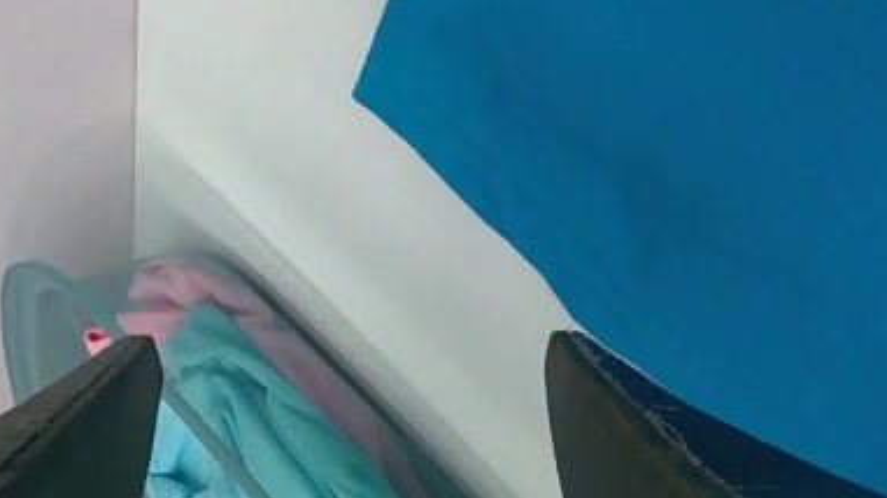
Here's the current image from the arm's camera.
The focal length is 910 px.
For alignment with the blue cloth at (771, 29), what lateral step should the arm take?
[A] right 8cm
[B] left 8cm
[A] right 8cm
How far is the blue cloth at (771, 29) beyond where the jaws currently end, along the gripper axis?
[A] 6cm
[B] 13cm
[A] 6cm
